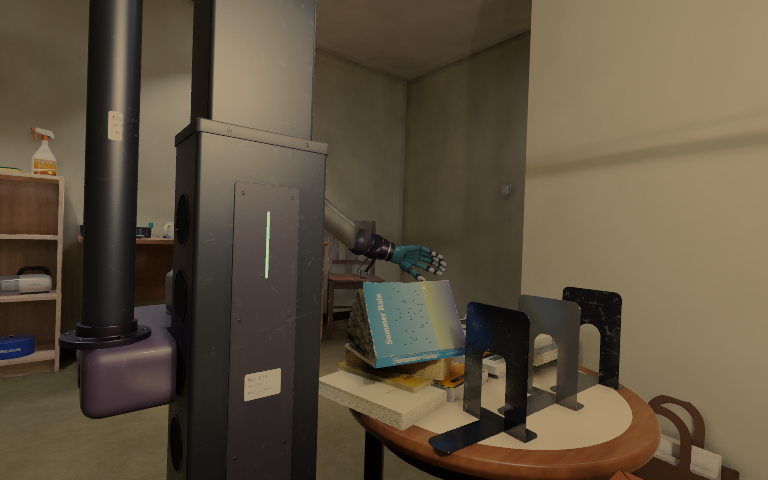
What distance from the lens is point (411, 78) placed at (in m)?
3.935

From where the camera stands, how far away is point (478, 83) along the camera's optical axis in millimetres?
3315

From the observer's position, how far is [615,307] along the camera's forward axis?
0.863m

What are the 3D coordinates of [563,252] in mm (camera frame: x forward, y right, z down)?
(1201, 557, 39)

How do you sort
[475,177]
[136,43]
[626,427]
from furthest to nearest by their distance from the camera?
[475,177], [626,427], [136,43]

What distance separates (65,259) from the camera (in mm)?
2338

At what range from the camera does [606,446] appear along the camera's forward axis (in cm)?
61.7

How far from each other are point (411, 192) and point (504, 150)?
110.6 centimetres

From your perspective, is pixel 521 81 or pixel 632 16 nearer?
pixel 632 16

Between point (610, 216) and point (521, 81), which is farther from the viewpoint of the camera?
point (521, 81)

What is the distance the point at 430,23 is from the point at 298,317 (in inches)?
117.92

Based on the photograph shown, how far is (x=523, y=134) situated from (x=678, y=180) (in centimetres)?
212.9

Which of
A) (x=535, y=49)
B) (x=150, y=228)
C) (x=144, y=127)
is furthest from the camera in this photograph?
(x=144, y=127)

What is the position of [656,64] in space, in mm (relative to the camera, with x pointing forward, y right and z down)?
(1019, 717, -462)

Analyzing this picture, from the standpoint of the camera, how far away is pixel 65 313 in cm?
234.5

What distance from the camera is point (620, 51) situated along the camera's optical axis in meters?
1.087

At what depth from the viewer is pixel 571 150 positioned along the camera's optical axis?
1.188 metres

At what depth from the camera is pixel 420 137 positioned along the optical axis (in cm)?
385.3

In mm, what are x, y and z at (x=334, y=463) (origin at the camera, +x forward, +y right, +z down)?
(1338, -171, 772)

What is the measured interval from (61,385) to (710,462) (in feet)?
8.378

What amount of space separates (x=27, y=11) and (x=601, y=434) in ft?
10.762

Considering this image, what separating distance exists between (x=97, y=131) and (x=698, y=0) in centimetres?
129.9
